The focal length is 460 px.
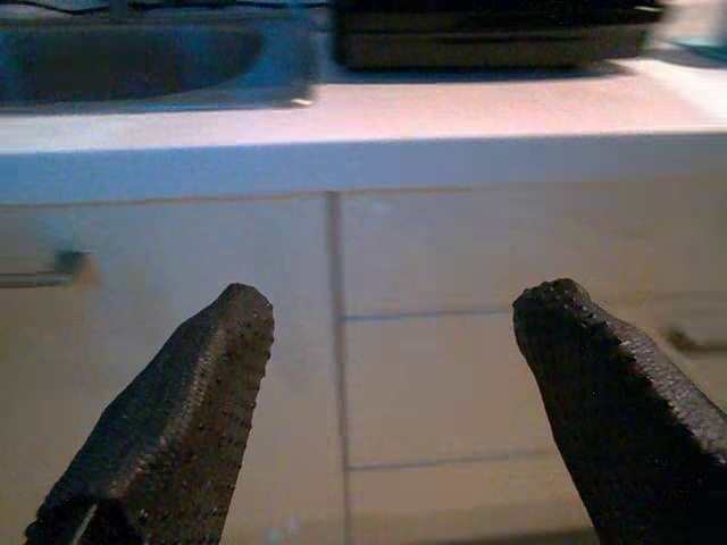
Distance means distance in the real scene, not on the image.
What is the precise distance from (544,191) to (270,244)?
20.1 centimetres

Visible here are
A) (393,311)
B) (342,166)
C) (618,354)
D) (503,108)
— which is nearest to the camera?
(618,354)

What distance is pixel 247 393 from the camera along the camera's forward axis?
0.084 meters

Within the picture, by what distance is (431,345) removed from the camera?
0.429m

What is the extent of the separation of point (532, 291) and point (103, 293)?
1.108 ft

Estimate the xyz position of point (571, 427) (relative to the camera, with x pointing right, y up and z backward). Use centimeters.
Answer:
(3.7, -2.8, -8.0)

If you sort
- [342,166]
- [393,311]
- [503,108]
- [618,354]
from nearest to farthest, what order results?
1. [618,354]
2. [342,166]
3. [503,108]
4. [393,311]

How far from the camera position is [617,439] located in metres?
0.069

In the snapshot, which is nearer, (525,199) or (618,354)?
(618,354)

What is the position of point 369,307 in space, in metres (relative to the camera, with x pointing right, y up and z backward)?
(0.006, -0.034, -0.392)

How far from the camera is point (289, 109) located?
0.337 m

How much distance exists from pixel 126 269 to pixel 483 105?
29.6 centimetres

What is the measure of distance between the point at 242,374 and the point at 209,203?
24.1cm

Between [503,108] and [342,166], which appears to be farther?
[503,108]

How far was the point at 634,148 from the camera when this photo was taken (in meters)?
0.309

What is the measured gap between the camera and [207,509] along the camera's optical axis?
0.218 feet

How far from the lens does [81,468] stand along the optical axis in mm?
56

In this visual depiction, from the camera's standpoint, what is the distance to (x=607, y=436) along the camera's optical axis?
0.232 feet

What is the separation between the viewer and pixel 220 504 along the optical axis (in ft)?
0.231

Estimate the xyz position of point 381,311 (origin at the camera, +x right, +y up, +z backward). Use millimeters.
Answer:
(16, -39, -396)

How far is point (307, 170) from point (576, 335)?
0.237 meters

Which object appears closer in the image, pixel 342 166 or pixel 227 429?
pixel 227 429

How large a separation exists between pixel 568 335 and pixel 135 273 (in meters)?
0.325
